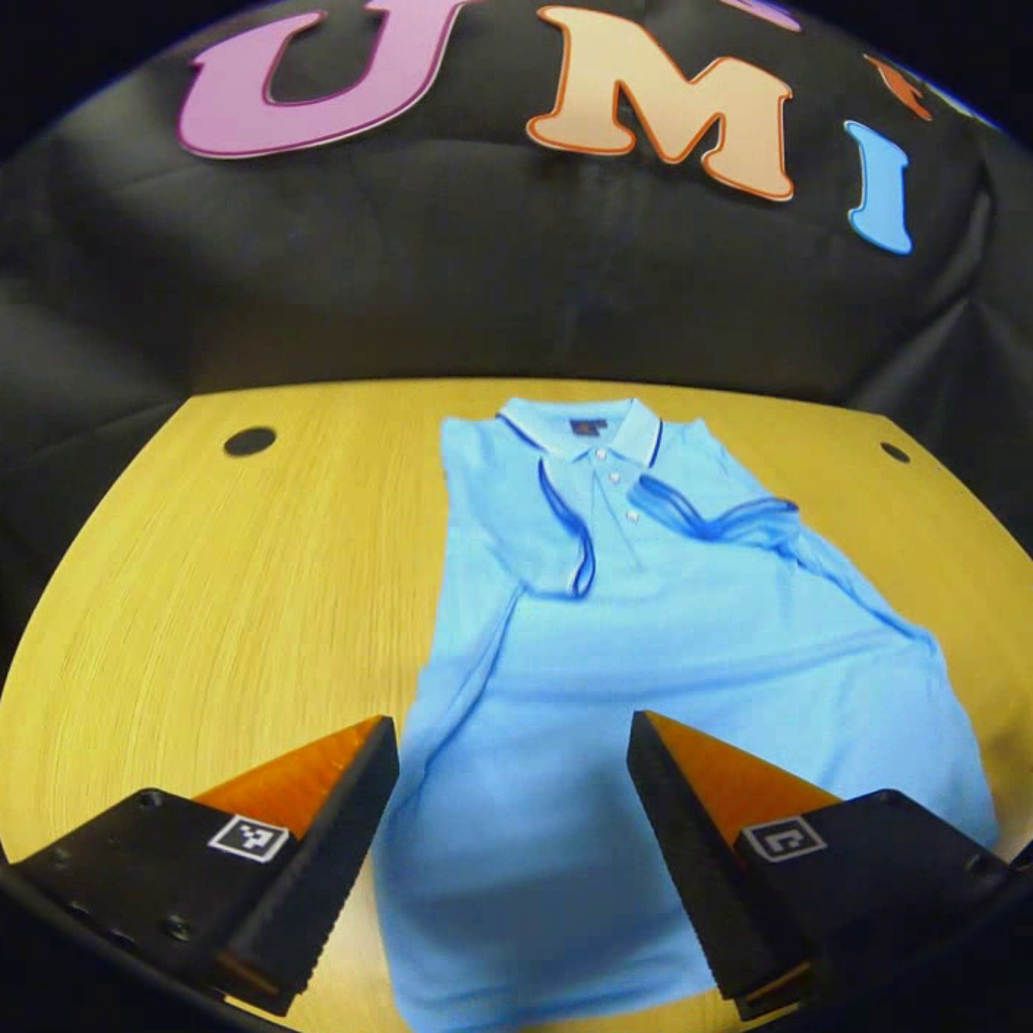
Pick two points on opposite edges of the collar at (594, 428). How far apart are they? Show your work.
True size ≈ 14.3 cm
Endpoints: (506, 422), (661, 434)
Apparent size = √((661 − 506)² + (434 − 422)²) = 155 px
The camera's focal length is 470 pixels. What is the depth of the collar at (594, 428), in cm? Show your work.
Depth = focal length × true size / apparent size = 470 × 14.3 / 155 = 43.4 cm
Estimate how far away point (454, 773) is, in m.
0.182
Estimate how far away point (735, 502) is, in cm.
33.9
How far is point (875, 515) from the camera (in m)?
0.354
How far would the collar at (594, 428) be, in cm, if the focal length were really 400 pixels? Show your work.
Depth = focal length × true size / apparent size = 400 × 14.3 / 155 = 36.9 cm
